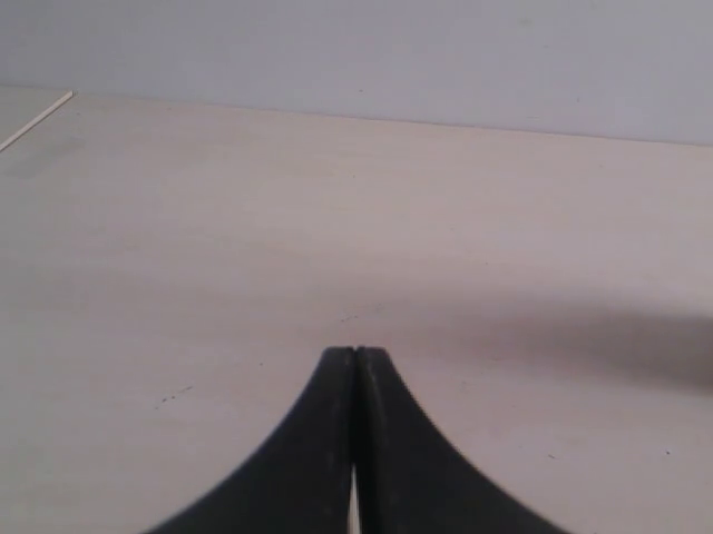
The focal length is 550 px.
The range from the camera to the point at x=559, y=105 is 632 millimeters.
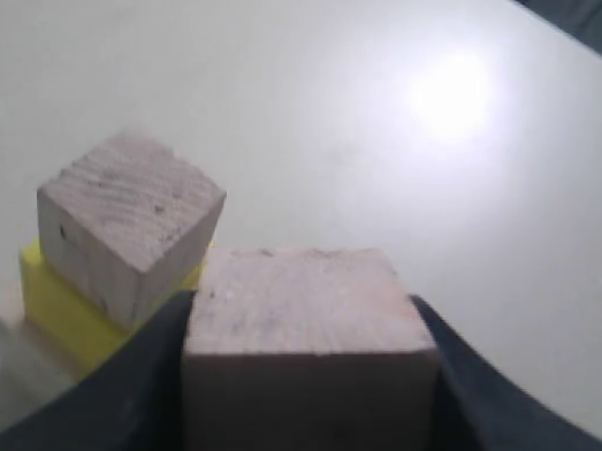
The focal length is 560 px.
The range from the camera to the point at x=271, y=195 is 476 millimeters.
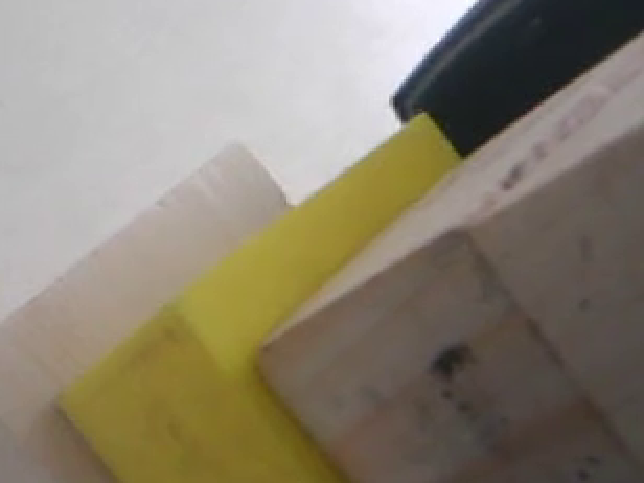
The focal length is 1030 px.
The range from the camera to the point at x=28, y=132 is 293 millimeters.
